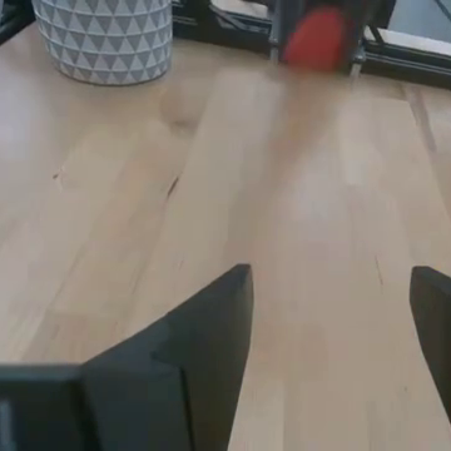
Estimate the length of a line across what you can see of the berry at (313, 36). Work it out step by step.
True size: about 2.1 cm
Endpoints: (292, 33), (342, 42)
Size in pixels = sqrt((342 - 292)^2 + (42 - 33)^2) = 51 px
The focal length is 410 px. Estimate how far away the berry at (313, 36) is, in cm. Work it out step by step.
Distance = focal length * true size / size in pixels = 410 * 2.1 / 51 = 16.9 cm
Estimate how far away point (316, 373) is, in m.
0.240
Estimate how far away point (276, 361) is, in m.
0.242
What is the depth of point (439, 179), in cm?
40.3
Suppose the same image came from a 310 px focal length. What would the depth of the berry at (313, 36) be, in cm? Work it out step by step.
Distance = focal length * true size / size in pixels = 310 * 2.1 / 51 = 12.8 cm
